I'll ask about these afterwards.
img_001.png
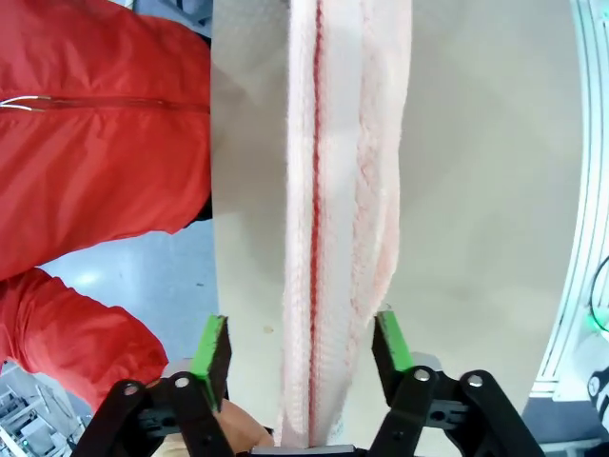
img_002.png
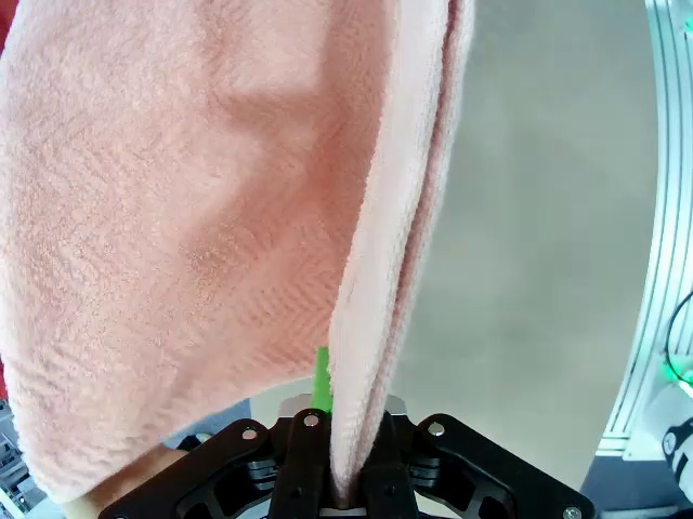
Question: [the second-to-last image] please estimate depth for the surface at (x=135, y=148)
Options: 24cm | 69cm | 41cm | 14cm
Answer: 41cm

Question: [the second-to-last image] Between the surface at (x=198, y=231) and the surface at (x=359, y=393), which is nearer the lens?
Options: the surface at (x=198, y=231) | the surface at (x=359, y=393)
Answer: the surface at (x=359, y=393)

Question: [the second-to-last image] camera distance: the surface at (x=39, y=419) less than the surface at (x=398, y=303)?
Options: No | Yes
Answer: No

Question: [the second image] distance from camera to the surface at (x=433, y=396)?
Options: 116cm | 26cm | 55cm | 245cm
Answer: 55cm

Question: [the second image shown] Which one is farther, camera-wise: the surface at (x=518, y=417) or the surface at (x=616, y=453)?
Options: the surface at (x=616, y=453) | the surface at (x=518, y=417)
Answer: the surface at (x=616, y=453)

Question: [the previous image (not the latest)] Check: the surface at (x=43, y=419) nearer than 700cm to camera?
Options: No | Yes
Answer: Yes

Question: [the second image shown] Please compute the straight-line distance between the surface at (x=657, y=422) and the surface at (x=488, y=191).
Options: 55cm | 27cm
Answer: 55cm

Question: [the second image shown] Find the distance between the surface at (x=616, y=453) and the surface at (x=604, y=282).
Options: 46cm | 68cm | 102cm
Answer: 46cm

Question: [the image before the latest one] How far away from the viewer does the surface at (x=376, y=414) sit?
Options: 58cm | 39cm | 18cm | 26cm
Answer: 58cm

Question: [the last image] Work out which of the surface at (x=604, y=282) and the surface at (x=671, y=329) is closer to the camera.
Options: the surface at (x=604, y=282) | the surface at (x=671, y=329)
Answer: the surface at (x=604, y=282)

